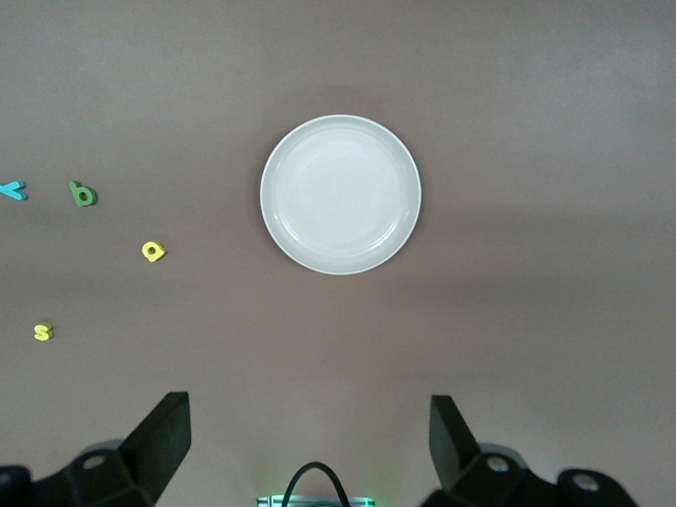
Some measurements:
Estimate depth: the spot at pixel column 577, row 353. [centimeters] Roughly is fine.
60 cm
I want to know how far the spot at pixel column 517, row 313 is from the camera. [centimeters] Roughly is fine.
58 cm
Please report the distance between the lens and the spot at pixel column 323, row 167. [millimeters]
511 mm
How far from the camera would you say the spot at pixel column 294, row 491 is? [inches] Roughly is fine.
27 in
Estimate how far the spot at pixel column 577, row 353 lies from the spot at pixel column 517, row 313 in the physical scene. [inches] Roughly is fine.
5 in
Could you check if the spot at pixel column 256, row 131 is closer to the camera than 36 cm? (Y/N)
N
